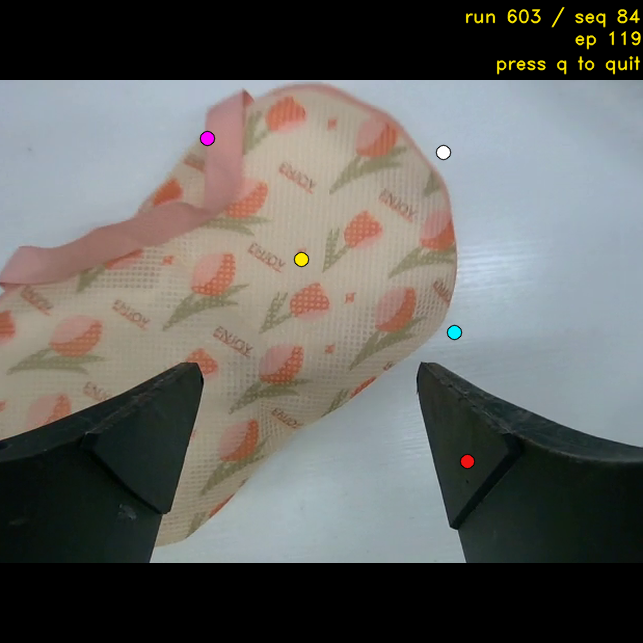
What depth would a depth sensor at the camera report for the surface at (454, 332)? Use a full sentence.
Judging by eye, the surface at (454, 332) is 27.3 cm from the camera.
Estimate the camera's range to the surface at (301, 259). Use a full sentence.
From where the picture was taken, the surface at (301, 259) is about 22.6 cm away.
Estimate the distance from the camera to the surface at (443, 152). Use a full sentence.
The range from the camera to the surface at (443, 152) is 27.1 cm.
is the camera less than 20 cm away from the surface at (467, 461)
Yes
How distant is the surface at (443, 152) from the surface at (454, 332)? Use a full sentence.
Going straight from the surface at (454, 332) to the surface at (443, 152) covers 12.1 cm.
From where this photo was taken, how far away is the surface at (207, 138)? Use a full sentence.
The estimated depth of the surface at (207, 138) from the camera is 22.2 cm.
